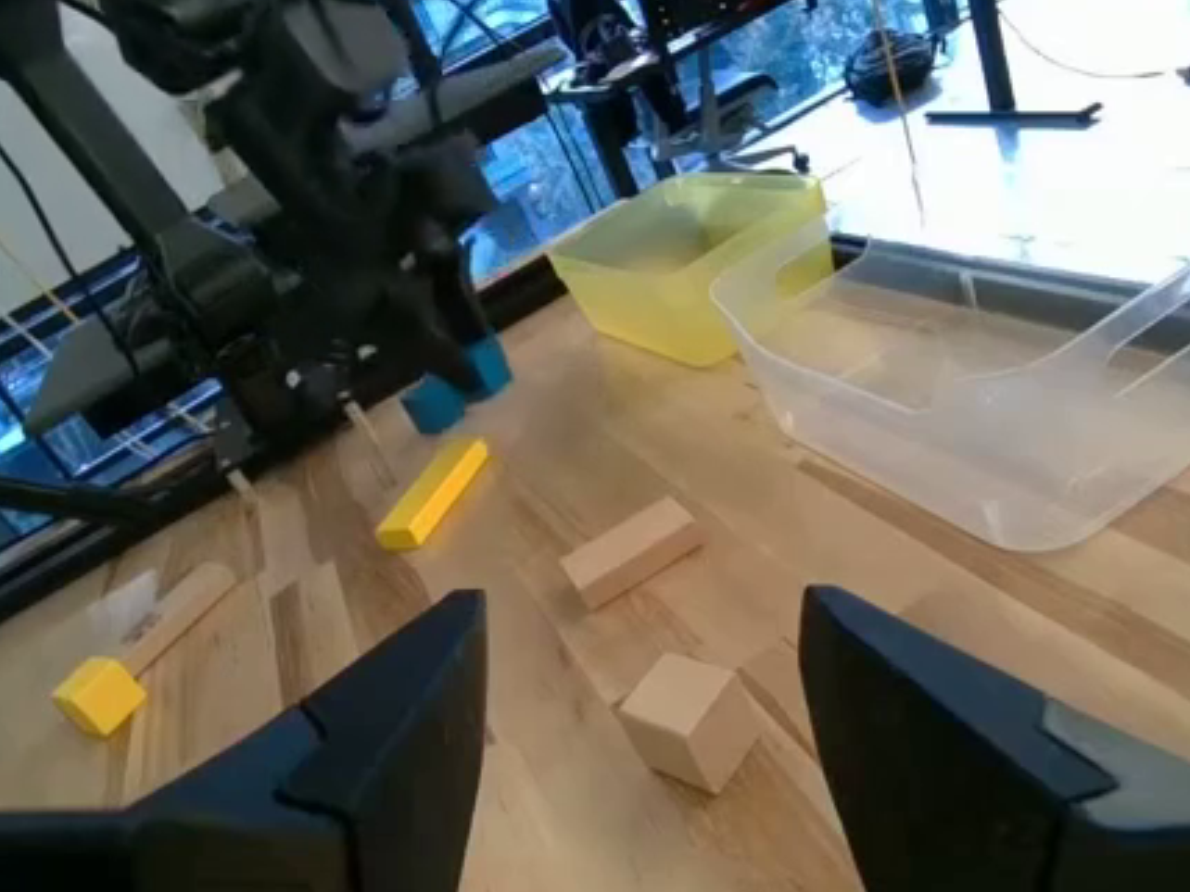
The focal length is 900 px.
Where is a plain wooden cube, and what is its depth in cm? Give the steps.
Location: (685, 707)
Endpoints: (639, 683), (744, 756)
Span in the image = √((744 - 639)² + (756 - 683)²) = 128 px
True span ≈ 4.2 cm
Distance from the camera = focal length · true span / span in the image = 900 · 4.2 / 128 = 29.5 cm
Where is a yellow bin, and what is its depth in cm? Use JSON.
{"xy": [660, 243], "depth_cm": 73.2}
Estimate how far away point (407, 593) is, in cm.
48.6
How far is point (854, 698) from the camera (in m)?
0.089
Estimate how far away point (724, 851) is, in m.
0.275
